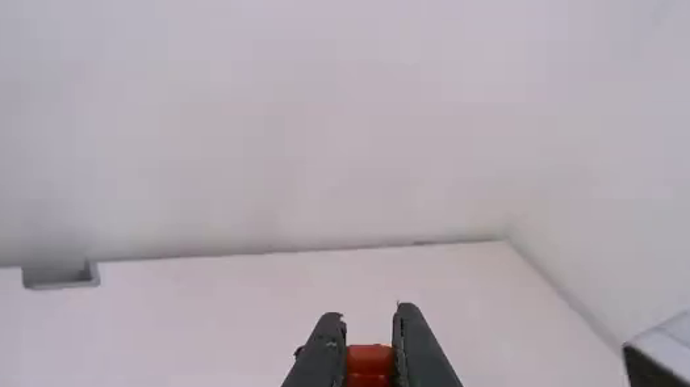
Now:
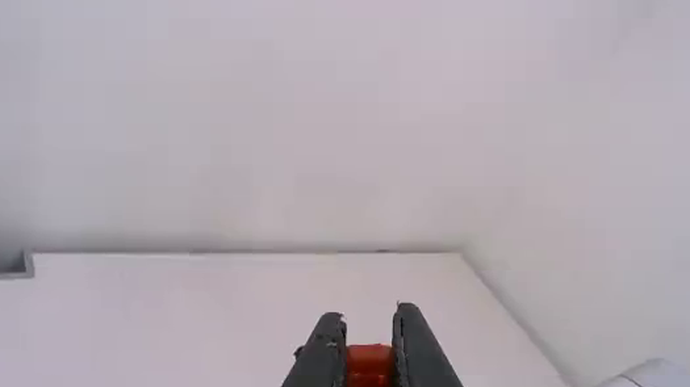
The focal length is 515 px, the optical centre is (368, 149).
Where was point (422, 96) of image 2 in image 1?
[455, 85]
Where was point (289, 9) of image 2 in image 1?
[318, 11]
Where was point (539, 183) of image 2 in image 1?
[581, 164]
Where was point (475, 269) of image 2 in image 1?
[521, 255]
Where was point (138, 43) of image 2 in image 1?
[177, 56]
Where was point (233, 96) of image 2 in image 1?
[270, 100]
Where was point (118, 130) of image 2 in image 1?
[165, 140]
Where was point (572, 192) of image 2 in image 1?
[616, 171]
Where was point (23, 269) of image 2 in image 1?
[90, 278]
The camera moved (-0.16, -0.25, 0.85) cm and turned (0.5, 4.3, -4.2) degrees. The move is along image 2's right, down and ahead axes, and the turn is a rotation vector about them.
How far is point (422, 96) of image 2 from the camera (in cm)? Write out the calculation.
Match in image 1: (455, 85)
Lens distortion: small
Corrected for the turn = (455, 85) rotated by (-0.5, -4.3, 4.2) degrees = (420, 95)
Parallax in x = 420 - 422 = -2 px, too small to triangulate
Estimated depth ≈ 70.7 cm
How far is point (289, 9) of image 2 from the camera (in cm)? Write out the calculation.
Match in image 1: (318, 11)
Lens distortion: small
Corrected for the turn = (318, 11) rotated by (-0.5, -4.3, 4.2) degrees = (289, 10)
Parallax in y = 10 - 9 = 1 px, too small to triangulate
Estimated depth ≈ 51.1 cm
